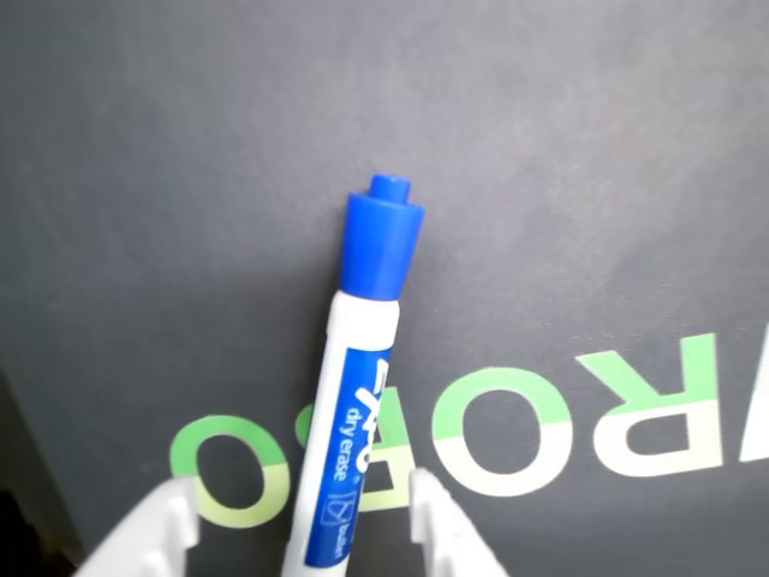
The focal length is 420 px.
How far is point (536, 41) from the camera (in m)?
0.09
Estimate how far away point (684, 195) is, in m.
0.10
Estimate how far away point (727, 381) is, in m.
0.11
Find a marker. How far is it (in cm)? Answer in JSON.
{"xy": [382, 222], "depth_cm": 9.0}
